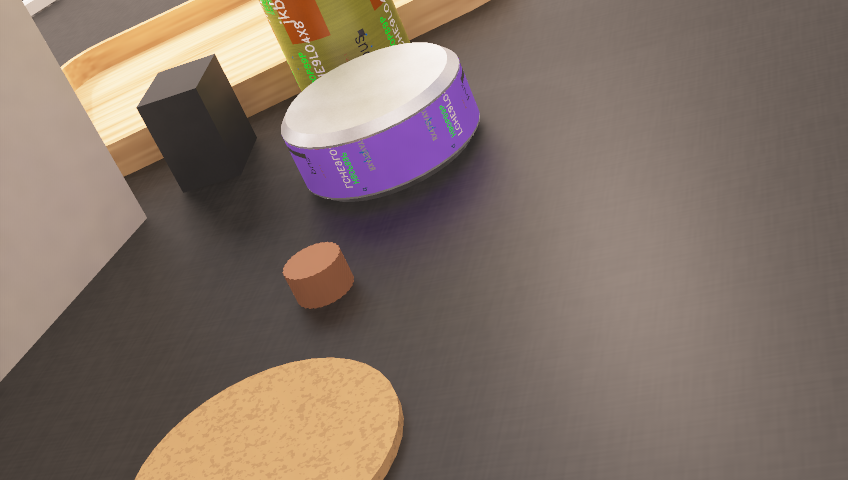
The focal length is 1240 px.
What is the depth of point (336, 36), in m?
0.595
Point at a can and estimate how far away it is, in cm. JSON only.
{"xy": [381, 122], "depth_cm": 51.3}
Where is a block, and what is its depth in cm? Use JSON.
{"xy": [198, 123], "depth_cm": 59.5}
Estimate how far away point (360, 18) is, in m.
0.596
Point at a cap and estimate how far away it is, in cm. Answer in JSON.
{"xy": [318, 275], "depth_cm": 46.8}
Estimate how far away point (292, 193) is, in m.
0.569
